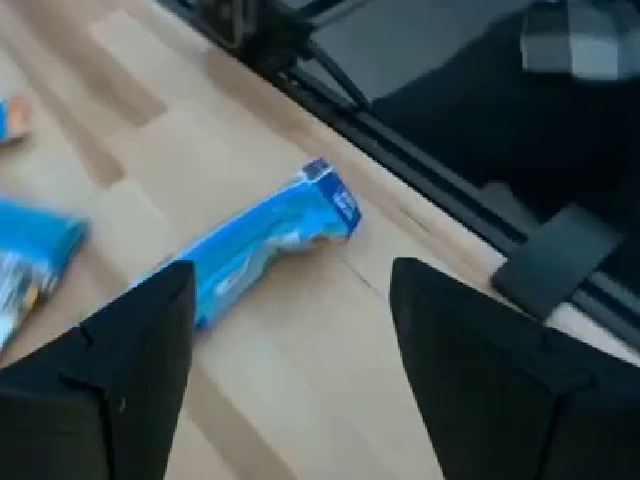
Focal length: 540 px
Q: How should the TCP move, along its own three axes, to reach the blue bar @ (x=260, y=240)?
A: Left by 0.5cm, down by 3.9cm, forward by 10.6cm.
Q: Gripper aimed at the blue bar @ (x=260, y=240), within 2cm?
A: No.
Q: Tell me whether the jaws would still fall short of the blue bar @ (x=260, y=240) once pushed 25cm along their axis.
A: No.
